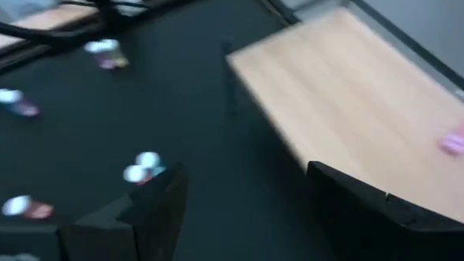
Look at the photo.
Q: Left or right: where is the white cap @ (16, 205) relative to the jaws?
A: Left, no doubt.
Q: how much up/down does the arm need to go, in the tool frame, to face the white cap @ (16, 205) straight on
A: Move 0.188 m down.
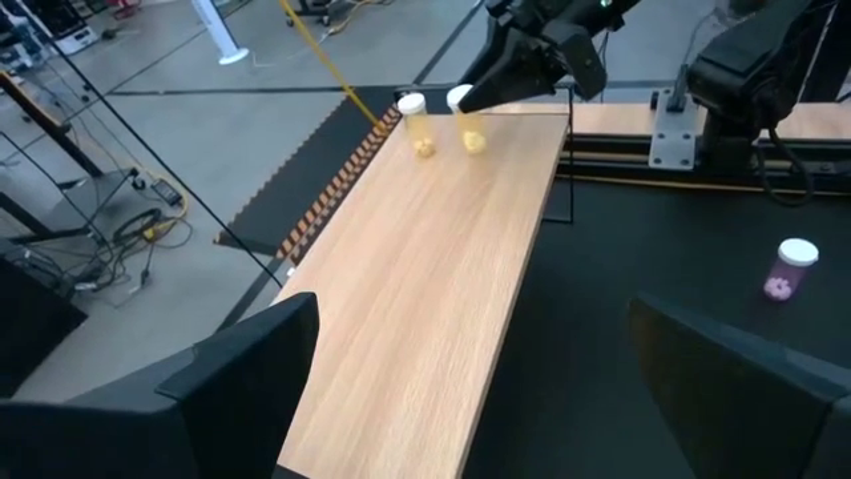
Q: Left or right: where is the white-capped yellow bottle @ (412, 101) relative to the jaws?
A: Left, no doubt.
Q: how much up/down does the arm need to go, in the tool frame, to face the white-capped yellow bottle @ (412, 101) straight on
A: Move 0.042 m up.
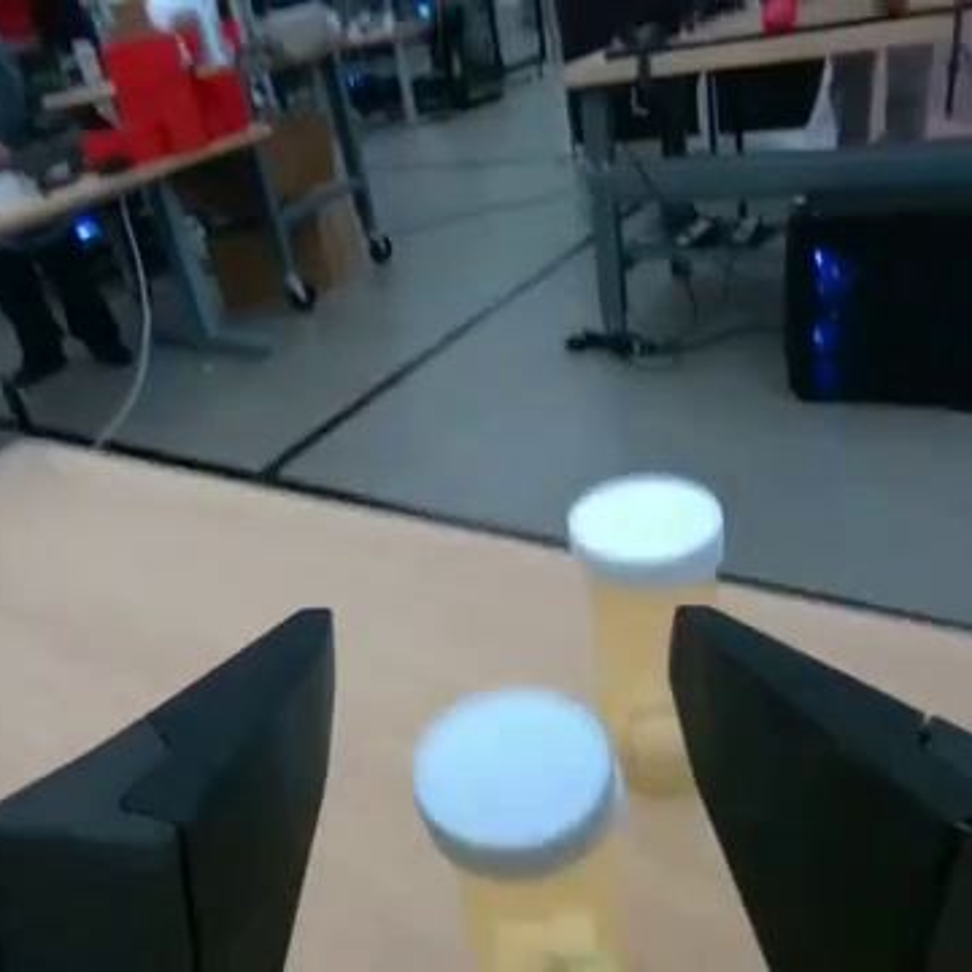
Q: Left or right: where is the white-capped yellow bottle @ (643, 522) relative to the jaws?
A: Right, no doubt.
Q: how much up/down does the arm need to go, in the tool frame, to face the white cap @ (511, 760) straight on
A: Move 0.020 m down.
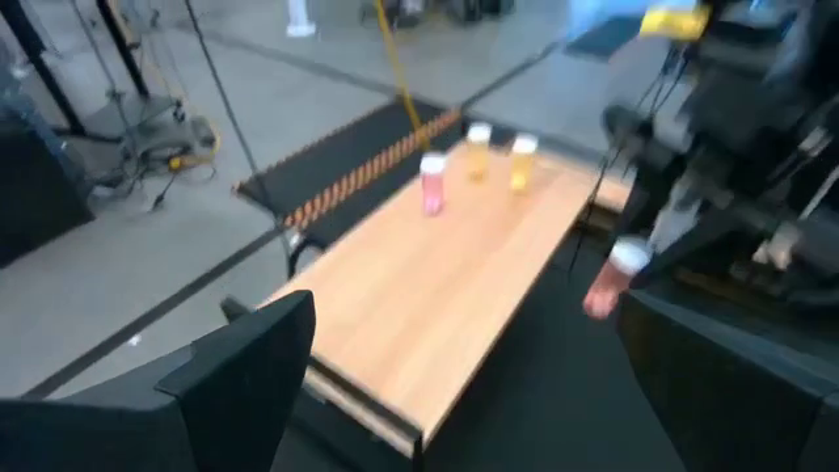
Q: Left or right: where is the white-capped yellow bottle @ (526, 143) relative to the jaws?
A: Right, no doubt.
